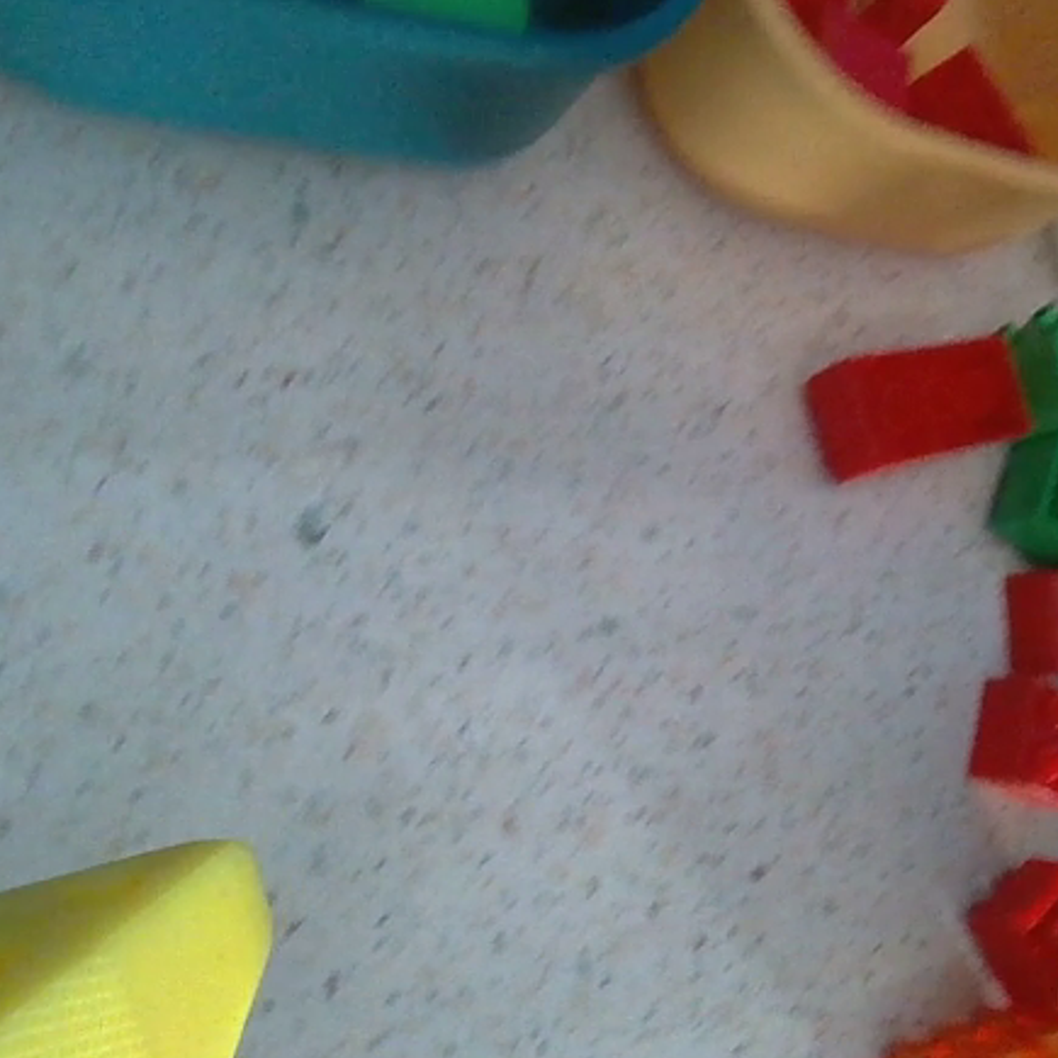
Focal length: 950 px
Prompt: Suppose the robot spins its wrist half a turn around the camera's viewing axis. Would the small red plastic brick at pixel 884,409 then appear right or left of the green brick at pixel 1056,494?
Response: right

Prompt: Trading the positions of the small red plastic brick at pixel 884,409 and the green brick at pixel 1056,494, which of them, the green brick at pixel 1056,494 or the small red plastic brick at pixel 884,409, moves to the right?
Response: the small red plastic brick

